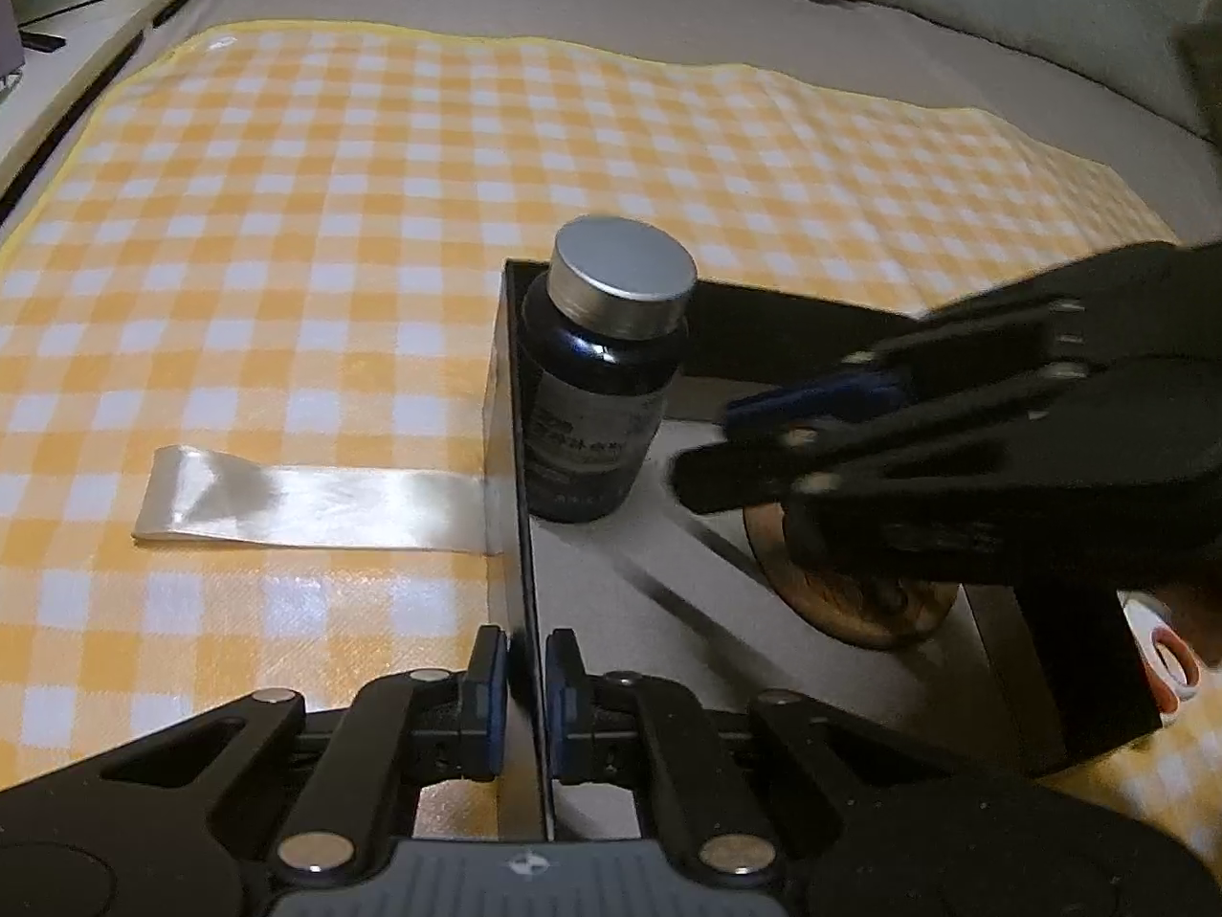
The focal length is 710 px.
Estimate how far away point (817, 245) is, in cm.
38.9
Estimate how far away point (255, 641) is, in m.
0.204
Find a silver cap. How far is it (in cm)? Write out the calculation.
Position in the image: (621, 278)
Edge pixels: (552, 262), (690, 293)
Size in the image = sqrt((690 - 552)^2 + (293 - 262)^2) = 141 px
Physical size ≈ 3.9 cm
Distance from the camera = focal length * physical size / size in the image = 710 * 3.9 / 141 = 19.6 cm
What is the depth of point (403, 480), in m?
0.245
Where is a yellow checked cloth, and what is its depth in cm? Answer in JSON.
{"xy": [259, 264], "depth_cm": 30.4}
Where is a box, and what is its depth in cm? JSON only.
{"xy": [658, 589], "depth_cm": 23.6}
